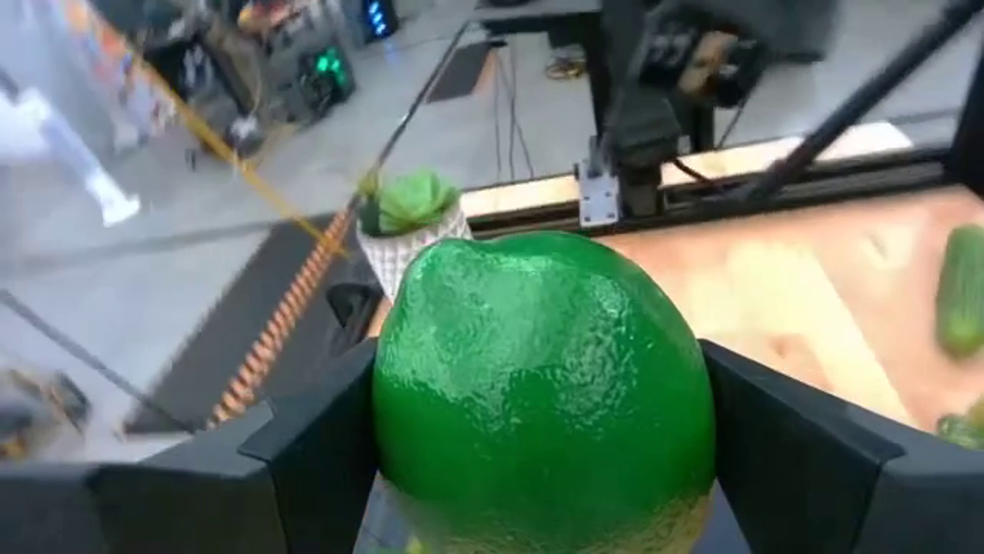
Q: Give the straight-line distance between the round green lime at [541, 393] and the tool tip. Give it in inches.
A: 1.6
